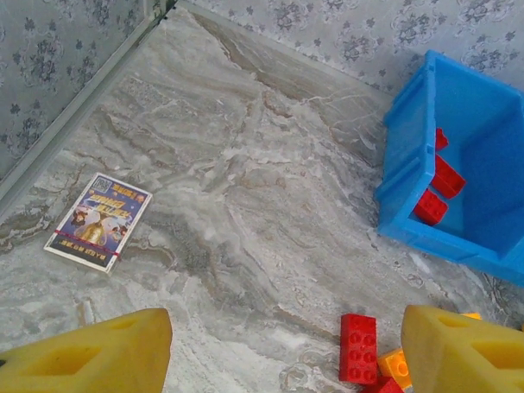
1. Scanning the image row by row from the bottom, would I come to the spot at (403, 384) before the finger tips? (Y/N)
Y
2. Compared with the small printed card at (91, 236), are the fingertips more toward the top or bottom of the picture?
bottom
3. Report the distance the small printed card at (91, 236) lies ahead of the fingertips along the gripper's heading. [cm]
20 cm
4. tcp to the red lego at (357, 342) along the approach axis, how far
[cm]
17 cm
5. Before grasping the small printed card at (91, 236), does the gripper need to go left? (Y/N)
Y
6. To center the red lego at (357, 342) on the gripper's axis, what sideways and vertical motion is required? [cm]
7 cm to the right / 20 cm down
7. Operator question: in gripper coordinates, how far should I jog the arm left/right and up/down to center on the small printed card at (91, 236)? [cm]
18 cm to the left / 9 cm down
